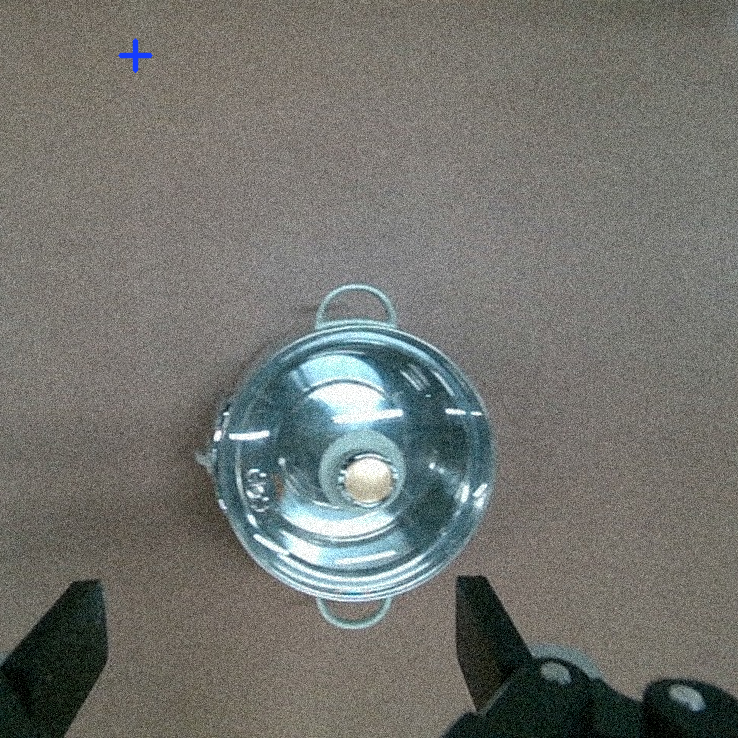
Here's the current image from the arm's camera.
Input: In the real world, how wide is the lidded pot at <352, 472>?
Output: The lidded pot at <352, 472>: about 24.6 cm.
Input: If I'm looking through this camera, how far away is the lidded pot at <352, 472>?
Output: Roughly 47.2 cm.
